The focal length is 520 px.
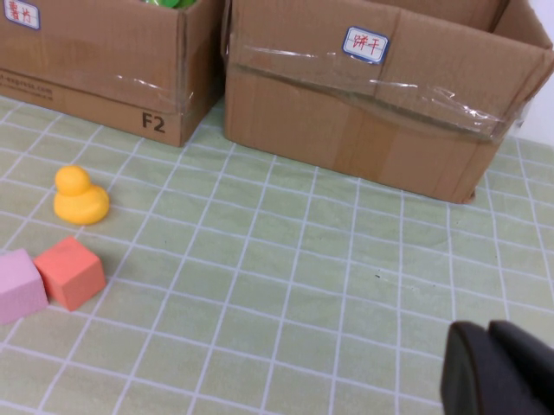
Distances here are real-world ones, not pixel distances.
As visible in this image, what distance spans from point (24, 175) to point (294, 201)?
0.867 ft

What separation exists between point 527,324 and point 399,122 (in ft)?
0.711

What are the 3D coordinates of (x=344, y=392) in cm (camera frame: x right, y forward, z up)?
(5.1, 39.4, -13.0)

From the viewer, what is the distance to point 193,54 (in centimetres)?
51.3

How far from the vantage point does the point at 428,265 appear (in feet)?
1.629

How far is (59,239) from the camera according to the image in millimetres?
461

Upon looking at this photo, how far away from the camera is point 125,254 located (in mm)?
458

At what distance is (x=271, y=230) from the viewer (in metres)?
0.501

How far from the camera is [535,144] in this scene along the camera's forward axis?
26.46 inches

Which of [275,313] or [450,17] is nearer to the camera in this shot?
[275,313]

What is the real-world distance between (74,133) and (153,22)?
0.530 ft

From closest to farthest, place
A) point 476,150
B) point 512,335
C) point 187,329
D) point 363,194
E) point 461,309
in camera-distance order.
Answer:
point 512,335 → point 187,329 → point 461,309 → point 476,150 → point 363,194

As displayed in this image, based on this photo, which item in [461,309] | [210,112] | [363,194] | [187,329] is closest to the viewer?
[187,329]

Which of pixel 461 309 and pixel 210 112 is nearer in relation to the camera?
pixel 461 309

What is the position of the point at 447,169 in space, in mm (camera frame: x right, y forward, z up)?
(174, 534, 50)

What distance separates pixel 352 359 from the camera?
0.415 m

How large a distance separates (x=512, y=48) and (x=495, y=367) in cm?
40.3

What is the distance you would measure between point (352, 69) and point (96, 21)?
9.57 inches

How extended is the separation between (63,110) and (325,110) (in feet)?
0.952

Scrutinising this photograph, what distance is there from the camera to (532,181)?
61.7 cm

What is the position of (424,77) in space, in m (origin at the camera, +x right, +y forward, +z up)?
(0.131, 0.464, 0.125)

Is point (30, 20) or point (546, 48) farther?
point (30, 20)

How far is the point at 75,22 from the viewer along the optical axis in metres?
0.502
